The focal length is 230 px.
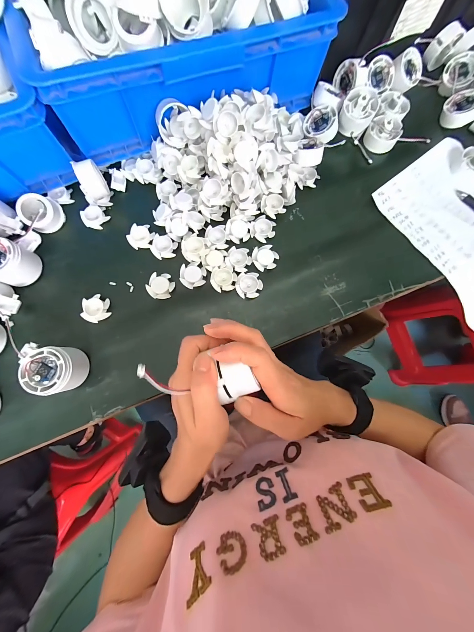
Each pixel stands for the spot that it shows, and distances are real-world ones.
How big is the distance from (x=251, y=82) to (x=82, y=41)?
228 mm

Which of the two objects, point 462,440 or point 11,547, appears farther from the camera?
point 11,547

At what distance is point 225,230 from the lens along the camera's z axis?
14.27 inches

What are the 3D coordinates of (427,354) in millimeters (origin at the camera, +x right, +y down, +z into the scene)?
(914, 184, 1092)

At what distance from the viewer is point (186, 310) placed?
13.84 inches

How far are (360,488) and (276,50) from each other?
1.702 ft

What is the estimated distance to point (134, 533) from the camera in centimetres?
25.2

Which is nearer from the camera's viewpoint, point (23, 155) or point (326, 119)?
point (23, 155)

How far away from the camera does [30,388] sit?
0.893ft

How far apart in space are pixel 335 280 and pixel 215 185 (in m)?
0.232

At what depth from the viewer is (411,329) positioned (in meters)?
1.105

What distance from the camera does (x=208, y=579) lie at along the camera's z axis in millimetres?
156

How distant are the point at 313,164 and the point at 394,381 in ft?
3.389

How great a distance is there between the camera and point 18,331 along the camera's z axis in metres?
0.337

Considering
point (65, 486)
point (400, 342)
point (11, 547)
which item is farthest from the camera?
point (400, 342)

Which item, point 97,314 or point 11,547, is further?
point 11,547

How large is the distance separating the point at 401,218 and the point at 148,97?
0.435 meters

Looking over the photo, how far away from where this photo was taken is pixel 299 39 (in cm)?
31.3

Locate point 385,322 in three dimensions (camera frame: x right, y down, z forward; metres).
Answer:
(0.533, 0.024, 0.821)

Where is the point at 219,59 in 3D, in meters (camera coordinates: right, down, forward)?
(-0.023, -0.338, 0.300)

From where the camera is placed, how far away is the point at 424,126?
42.8cm

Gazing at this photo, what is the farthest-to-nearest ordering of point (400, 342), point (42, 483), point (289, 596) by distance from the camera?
1. point (400, 342)
2. point (42, 483)
3. point (289, 596)

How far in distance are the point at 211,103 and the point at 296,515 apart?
477 mm
